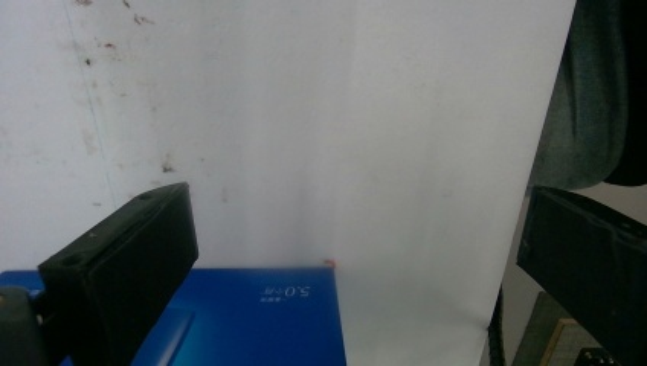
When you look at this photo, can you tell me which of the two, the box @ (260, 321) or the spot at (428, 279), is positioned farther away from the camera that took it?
spot at (428, 279)
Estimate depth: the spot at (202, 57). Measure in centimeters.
19.7
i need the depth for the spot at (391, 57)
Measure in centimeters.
20.4
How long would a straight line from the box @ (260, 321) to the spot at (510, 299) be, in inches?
50.2
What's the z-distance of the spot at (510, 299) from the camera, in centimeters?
119.8
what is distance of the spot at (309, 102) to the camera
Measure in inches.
8.3
